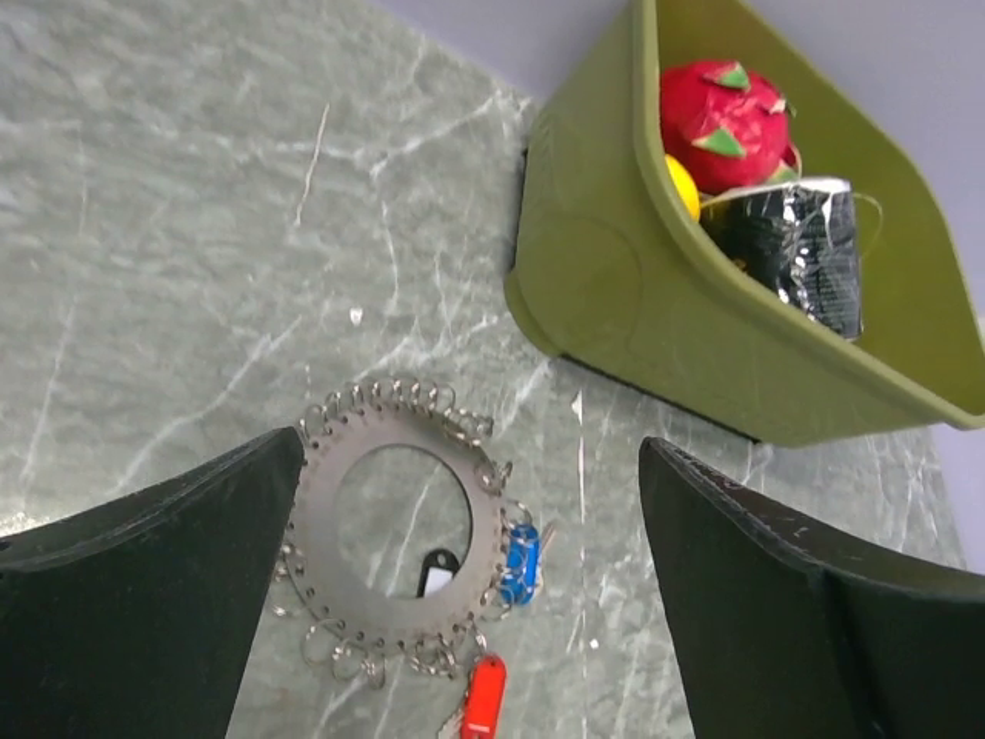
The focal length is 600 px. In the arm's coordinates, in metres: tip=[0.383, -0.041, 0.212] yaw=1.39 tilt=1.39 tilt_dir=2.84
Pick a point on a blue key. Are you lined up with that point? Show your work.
Blue key: at (517, 585)
Going straight down, the gripper lands at: (264, 557)
Error right in the image ~ 0.151 m
Error up in the image ~ -0.002 m
Image right, in the arm's axes = (cos(yaw), sin(yaw)) = (cos(1.39), sin(1.39)) = (0.180, 0.984)
Image up, in the arm's axes = (-sin(yaw), cos(yaw)) = (-0.984, 0.180)
Move = error right * image right + error up * image up = 0.151 * (0.180, 0.984) + (-0.002) * (-0.984, 0.180) = (0.029, 0.148) m
Target = tip + move = (0.383, -0.041) + (0.029, 0.148) = (0.412, 0.107) m
Distance to move = sqrt(0.029**2 + 0.148**2) = 0.151 m
Lined up (within 0.02 m)? 0.151 >= 0.02, so no
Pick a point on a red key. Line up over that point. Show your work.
Red key: at (487, 688)
Going straight down, the gripper lands at: (264, 557)
Error right in the image ~ 0.129 m
Error up in the image ~ -0.058 m
Image right, in the arm's axes = (cos(yaw), sin(yaw)) = (cos(1.39), sin(1.39)) = (0.180, 0.984)
Image up, in the arm's axes = (-sin(yaw), cos(yaw)) = (-0.984, 0.180)
Move = error right * image right + error up * image up = 0.129 * (0.180, 0.984) + (-0.058) * (-0.984, 0.180) = (0.080, 0.116) m
Target = tip + move = (0.383, -0.041) + (0.080, 0.116) = (0.463, 0.075) m
Distance to move = sqrt(0.080**2 + 0.116**2) = 0.141 m
Lined up before the move (within 0.02 m)? 0.141 >= 0.02, so no
